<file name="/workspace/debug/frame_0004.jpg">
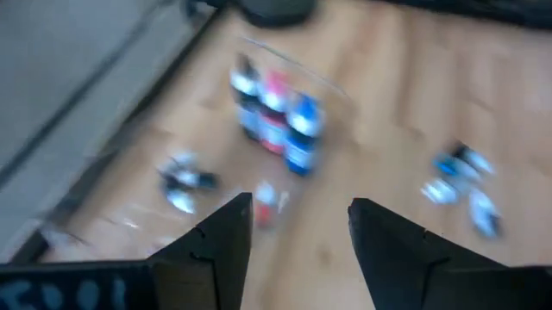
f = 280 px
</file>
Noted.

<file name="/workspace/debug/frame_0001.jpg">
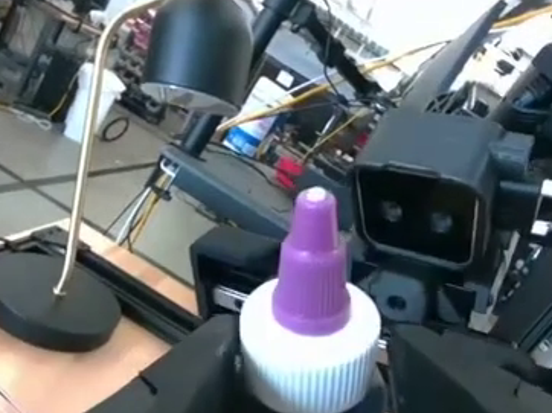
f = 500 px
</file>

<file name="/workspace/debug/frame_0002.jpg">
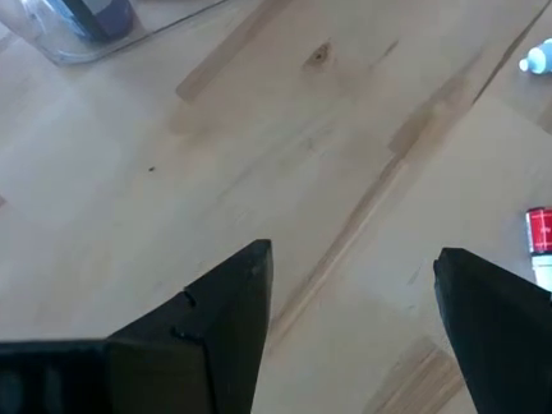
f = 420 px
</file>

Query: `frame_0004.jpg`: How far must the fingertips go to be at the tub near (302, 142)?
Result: approx 0.195 meters
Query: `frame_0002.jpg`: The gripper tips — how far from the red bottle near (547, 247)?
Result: I'd put it at 0.142 meters.
